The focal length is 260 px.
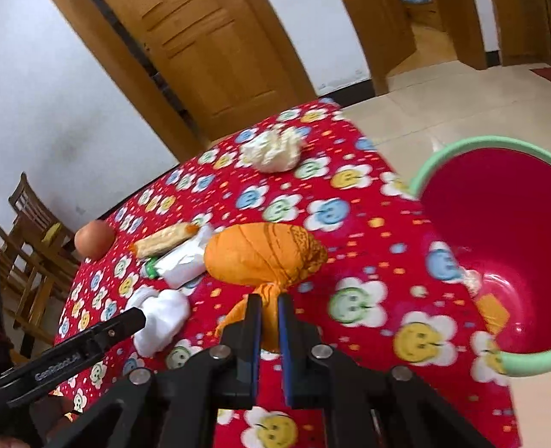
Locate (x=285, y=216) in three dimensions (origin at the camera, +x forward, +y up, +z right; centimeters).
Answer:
(24.4, 0.7, 1.0)

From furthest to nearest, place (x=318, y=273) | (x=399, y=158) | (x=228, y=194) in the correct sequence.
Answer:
(x=399, y=158), (x=228, y=194), (x=318, y=273)

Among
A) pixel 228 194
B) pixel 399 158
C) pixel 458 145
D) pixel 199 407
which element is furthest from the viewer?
pixel 399 158

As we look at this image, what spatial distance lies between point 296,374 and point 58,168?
2.29 metres

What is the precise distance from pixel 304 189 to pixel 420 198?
0.12m

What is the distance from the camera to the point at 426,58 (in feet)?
4.94

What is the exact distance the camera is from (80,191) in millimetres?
1703

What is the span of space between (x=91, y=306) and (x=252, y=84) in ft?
5.31

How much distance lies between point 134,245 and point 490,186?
0.43m

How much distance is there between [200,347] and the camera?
0.620ft

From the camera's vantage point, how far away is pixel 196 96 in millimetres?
1643

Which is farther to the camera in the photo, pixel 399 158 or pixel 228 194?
pixel 399 158

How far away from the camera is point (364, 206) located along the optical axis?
0.21 m

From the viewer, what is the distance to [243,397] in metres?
0.06

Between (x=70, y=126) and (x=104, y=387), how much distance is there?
184.4 centimetres

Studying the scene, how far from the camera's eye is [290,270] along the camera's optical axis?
12.4 cm

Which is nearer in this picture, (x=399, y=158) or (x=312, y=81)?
(x=399, y=158)

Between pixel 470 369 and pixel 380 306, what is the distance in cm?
7.5

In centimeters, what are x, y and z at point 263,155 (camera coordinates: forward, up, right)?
(26.9, 7.2, -1.2)

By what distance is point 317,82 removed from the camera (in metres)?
1.34

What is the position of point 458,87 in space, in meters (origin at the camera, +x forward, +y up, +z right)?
(1.139, 0.836, 1.111)

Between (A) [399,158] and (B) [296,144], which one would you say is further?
(A) [399,158]

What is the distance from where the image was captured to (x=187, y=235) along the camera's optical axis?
24.1 centimetres
